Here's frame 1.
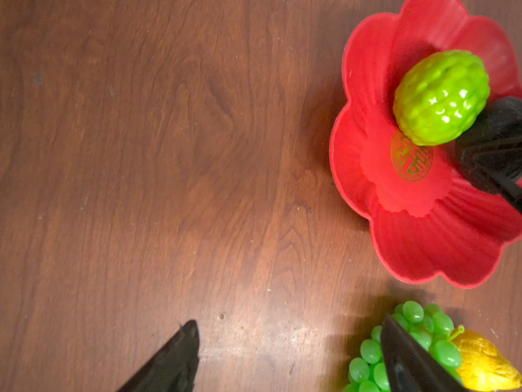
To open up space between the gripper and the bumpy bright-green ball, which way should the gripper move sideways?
left
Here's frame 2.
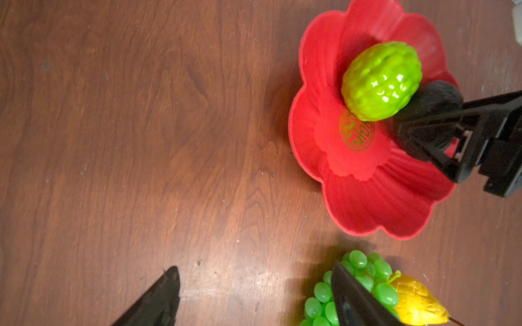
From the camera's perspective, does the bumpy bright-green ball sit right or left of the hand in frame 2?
right
